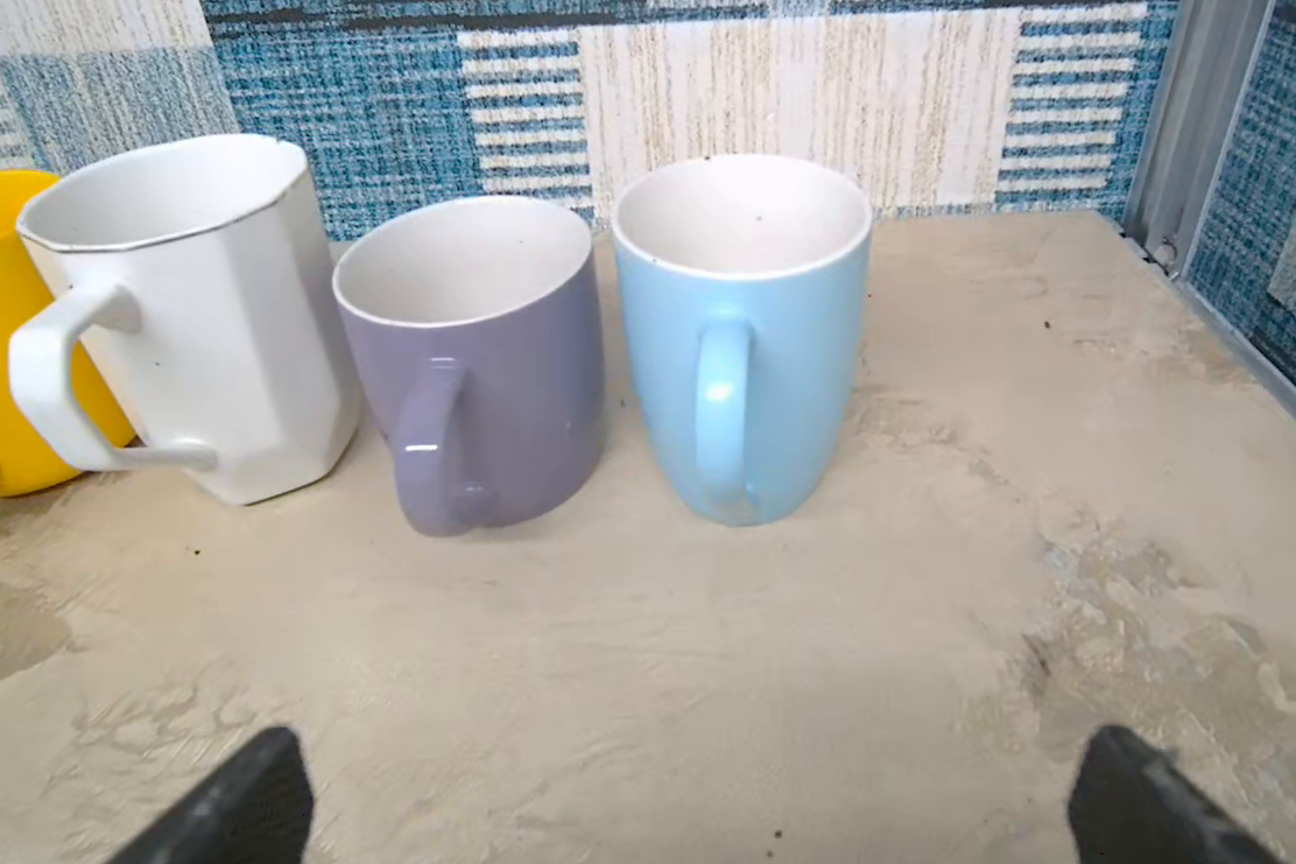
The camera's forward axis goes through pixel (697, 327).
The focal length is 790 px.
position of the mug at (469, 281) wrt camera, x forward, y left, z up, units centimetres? 31.1, 8.8, 1.9
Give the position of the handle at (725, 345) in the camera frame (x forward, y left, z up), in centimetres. 20.7, -0.8, -0.3
